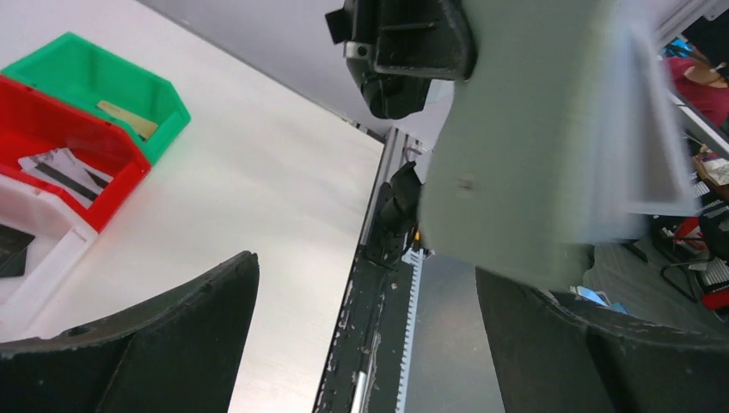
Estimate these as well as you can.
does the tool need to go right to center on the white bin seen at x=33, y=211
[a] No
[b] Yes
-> [a] No
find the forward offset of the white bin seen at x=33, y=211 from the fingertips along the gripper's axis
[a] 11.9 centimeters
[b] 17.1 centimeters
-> [b] 17.1 centimeters
